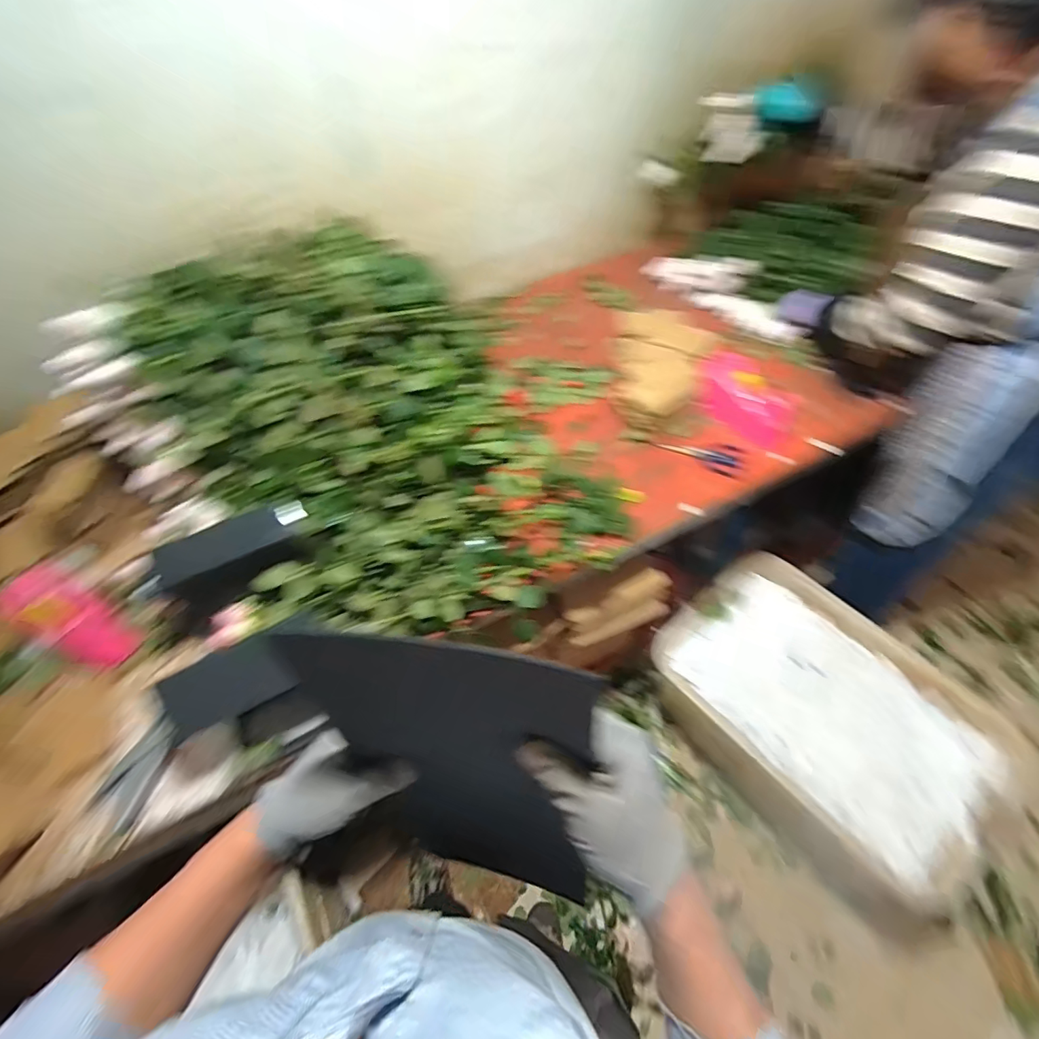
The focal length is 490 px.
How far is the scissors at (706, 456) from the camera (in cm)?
98.2
